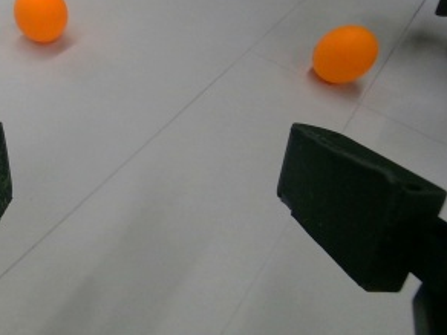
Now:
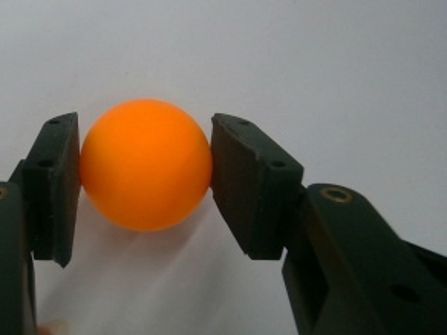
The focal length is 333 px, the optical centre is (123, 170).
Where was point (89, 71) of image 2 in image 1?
hidden
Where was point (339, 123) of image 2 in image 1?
[147, 24]
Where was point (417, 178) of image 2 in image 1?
[180, 41]
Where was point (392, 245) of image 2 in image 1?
on the gripper
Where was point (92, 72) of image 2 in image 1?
hidden
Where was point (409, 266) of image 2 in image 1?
on the gripper
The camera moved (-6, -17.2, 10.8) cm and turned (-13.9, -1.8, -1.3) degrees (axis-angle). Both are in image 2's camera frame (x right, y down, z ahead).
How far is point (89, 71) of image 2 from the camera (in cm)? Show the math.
In image 1: hidden, so can't triangulate
Estimated depth ≈ 14.6 cm
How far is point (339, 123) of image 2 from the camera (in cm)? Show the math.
In image 1: (147, 24)
Lens distortion: small
Corrected for the turn = (147, 24) rotated by (13.9, 1.8, 1.3) degrees = (167, -86)
Parallax in y = -86 - 123 = -209 px
Pixels from centre = -86 - 170 = -256 px
Depth = (focal length · move down - pixels from centre · move ahead) / parallax = (333 · (-17.2) - (-256) · 10.8) / (-209) = (-5727.6 - (-2764.8)) / (-209) = -2962.8 / (-209) = 14.2 cm
